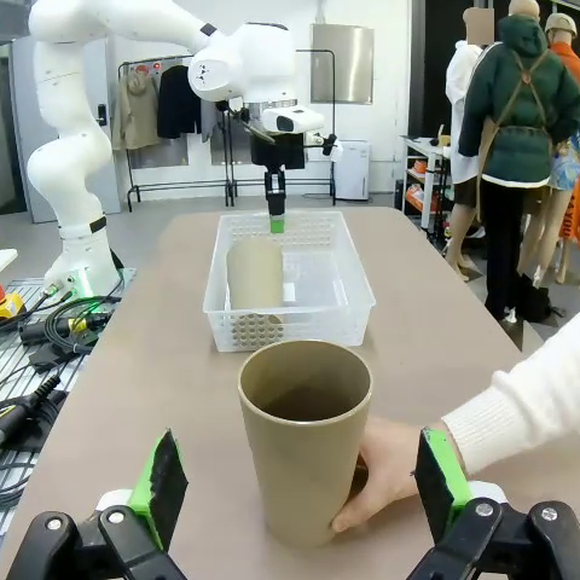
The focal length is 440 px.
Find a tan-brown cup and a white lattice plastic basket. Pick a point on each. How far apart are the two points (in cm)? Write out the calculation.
Tan-brown cup: at (306, 389), depth: about 32.3 cm
White lattice plastic basket: at (328, 293), depth: about 70.5 cm
Offset in the image plane: about 9.4 cm
Depth offset = 70.5 - 32.3 = 38.2 cm
Total distance = sqrt(offset in the image plane^2 + depth offset^2) = sqrt(9.4^2 + 38.2^2) = 39.3 cm
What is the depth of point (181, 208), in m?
3.79
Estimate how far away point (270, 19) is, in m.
3.30
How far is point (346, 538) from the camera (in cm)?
33.2
